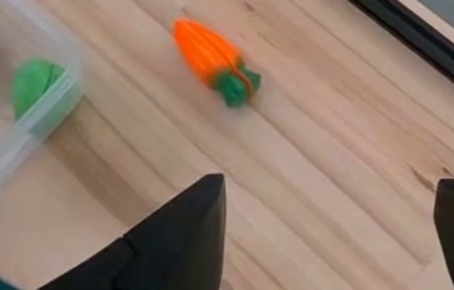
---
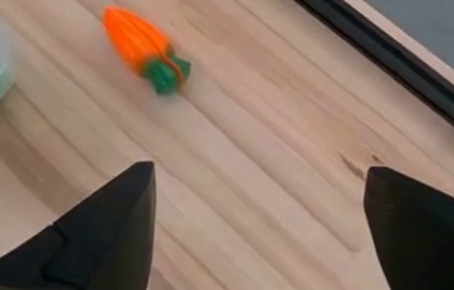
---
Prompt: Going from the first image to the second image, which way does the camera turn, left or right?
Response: Right

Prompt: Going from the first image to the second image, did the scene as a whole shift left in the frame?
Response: Yes

